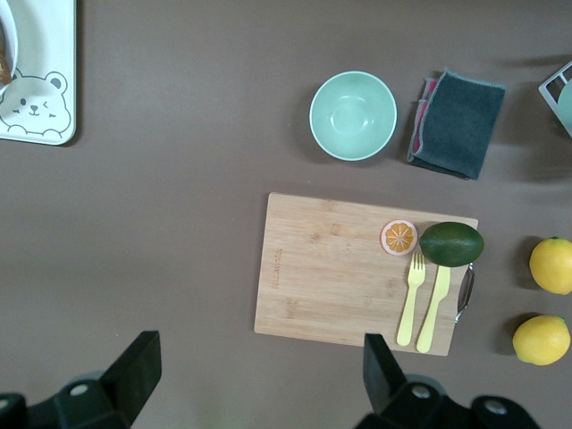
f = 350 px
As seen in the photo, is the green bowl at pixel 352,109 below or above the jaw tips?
above

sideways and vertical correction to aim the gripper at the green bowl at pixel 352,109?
right by 11.0 centimeters, up by 17.6 centimeters

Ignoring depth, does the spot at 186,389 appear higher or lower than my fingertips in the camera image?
lower

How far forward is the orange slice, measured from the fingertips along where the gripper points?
approximately 37.4 centimeters

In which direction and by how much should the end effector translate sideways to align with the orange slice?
right by 18.6 centimeters

